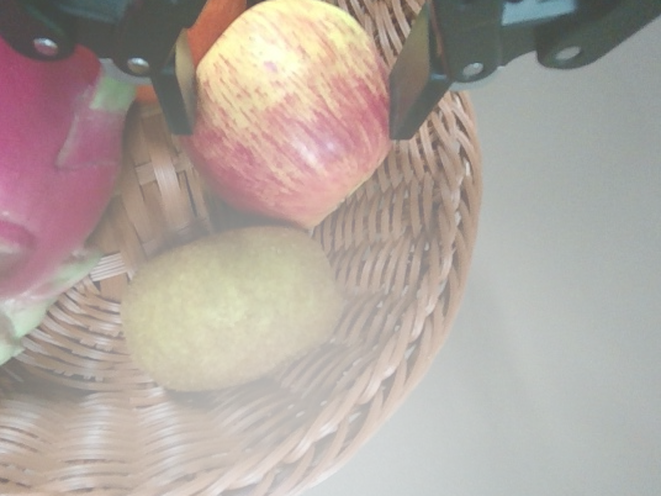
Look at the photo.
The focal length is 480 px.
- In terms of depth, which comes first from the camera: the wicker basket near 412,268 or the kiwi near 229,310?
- The kiwi
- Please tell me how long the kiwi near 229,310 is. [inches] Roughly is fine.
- 3 inches
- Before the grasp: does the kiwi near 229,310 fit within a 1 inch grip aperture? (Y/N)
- N
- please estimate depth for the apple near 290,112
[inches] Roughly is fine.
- 5 inches
